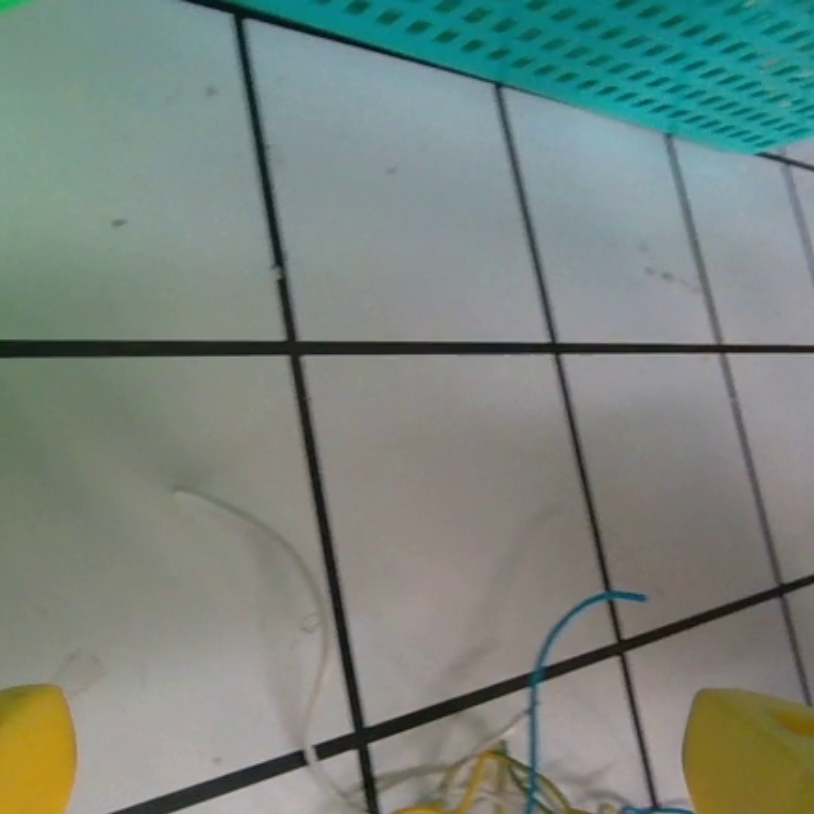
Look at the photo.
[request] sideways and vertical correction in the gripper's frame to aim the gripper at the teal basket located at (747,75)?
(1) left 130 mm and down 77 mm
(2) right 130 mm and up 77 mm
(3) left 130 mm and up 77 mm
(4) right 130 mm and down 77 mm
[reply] (2) right 130 mm and up 77 mm
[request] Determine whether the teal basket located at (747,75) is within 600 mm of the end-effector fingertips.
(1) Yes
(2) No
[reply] (1) Yes
